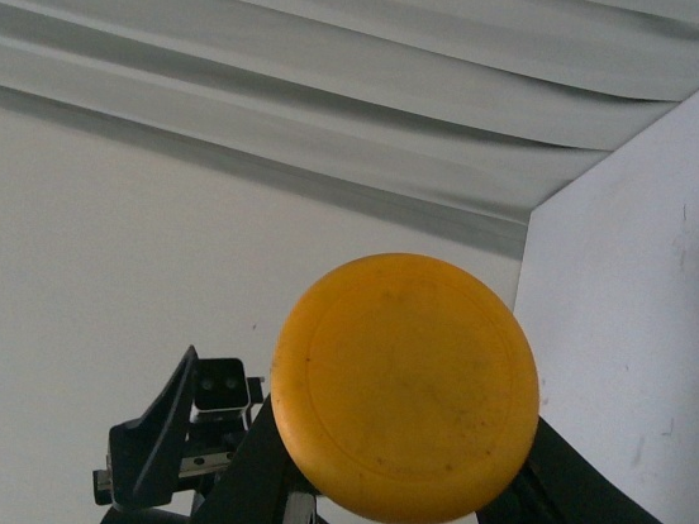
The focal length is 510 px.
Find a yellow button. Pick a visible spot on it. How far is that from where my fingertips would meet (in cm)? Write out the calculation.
Where the fingertips would meet: at (361, 359), depth ≈ 10.0 cm
Yellow button: at (405, 404), depth ≈ 6.4 cm
Forward = object depth - fingertip depth = 6.4 - 10.0 = -3.6 cm
Right of the fingertips ≈ 0.3 cm
Down from the fingertips ≈ -0.2 cm
Distance = √(forward² + right² + down²) = √((-3.6)² + 0.3² + (-0.2)²) = 3.6 cm
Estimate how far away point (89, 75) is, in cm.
69.9
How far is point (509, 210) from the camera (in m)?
0.859
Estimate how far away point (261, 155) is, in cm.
83.9
